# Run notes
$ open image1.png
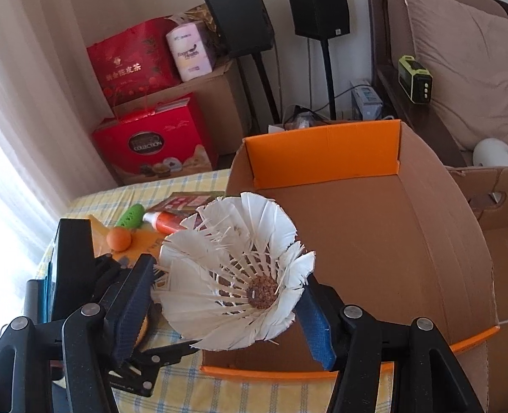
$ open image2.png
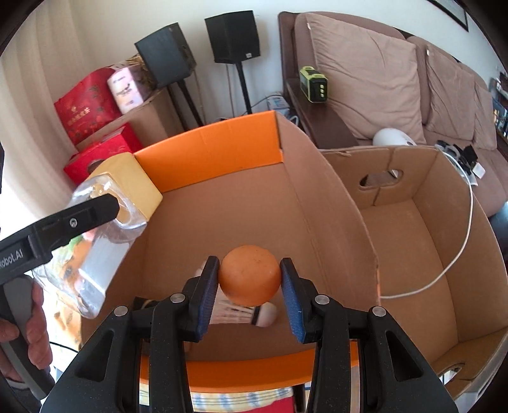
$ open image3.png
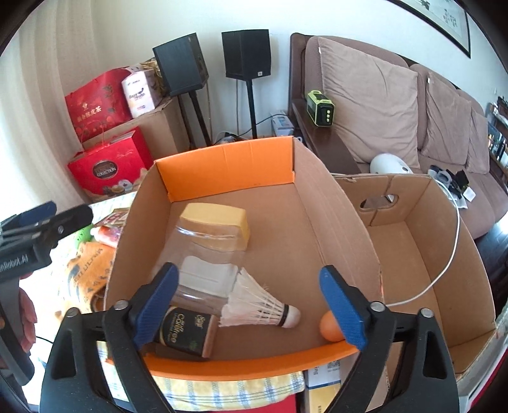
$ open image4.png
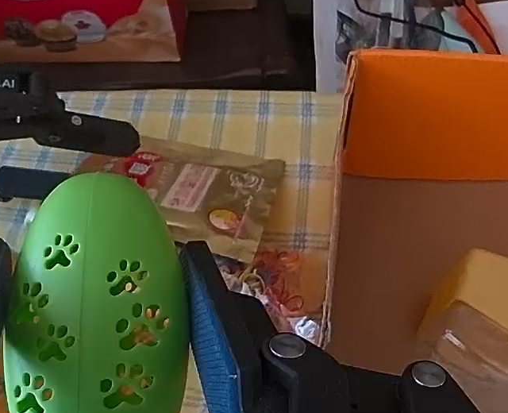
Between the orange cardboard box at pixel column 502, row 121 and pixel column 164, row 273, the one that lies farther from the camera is the orange cardboard box at pixel column 502, row 121.
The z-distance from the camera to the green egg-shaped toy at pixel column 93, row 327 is 98 millimetres.
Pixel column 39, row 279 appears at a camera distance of 100 millimetres.
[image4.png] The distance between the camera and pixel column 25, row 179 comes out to 263 millimetres.
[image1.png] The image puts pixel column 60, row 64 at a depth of 458 millimetres.
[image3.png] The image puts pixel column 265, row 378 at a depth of 97 millimetres.
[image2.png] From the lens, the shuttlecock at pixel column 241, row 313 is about 158 millimetres away.
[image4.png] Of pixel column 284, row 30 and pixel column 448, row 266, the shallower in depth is pixel column 448, row 266.
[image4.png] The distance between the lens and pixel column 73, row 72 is 596 millimetres.
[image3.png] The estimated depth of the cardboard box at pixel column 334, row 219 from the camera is 227 millimetres.
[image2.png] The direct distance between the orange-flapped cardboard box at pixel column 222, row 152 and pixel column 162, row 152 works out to 95 millimetres.
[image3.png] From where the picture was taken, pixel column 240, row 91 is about 815 millimetres away.
